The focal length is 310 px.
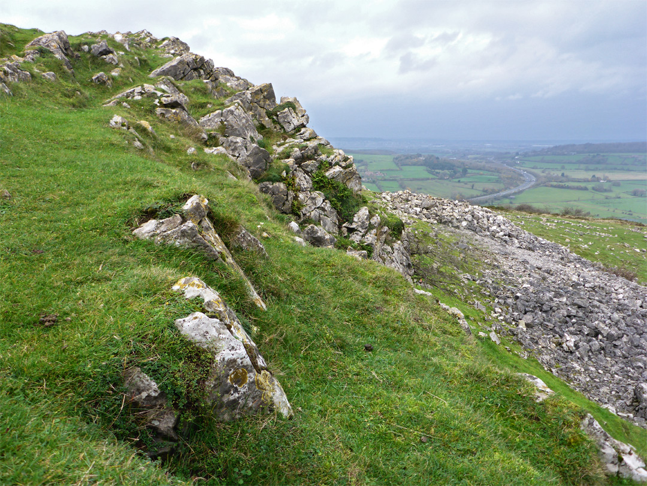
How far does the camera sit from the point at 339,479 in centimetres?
468

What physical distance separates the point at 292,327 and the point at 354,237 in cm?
1673

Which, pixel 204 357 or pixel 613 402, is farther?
pixel 613 402

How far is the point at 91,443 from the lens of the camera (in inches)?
138

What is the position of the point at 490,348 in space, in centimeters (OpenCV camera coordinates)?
(1000, 634, 1861)

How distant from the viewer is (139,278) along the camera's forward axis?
5.86 m

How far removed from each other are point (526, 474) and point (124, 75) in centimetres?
3470

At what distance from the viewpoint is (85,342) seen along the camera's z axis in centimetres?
452

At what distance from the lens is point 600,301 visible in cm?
3102

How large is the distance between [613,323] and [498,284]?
9.09 meters

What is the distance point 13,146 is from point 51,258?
987cm

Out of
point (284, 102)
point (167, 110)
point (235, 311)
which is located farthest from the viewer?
point (284, 102)

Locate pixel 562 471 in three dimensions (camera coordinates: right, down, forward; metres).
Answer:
(5.49, 5.24, 7.12)

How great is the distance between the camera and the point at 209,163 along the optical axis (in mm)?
19406

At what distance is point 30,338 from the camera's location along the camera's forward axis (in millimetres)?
4570

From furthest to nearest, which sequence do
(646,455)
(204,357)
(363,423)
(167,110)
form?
(167,110), (646,455), (363,423), (204,357)

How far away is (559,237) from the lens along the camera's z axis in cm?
5566

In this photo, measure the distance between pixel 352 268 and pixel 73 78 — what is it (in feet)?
85.1

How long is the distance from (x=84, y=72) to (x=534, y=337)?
133 feet

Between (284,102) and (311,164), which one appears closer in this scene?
(311,164)

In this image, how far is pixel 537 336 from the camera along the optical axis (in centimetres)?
2355

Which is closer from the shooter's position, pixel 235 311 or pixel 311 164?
pixel 235 311

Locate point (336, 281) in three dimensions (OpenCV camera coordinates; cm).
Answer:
(48, 139, 1115)
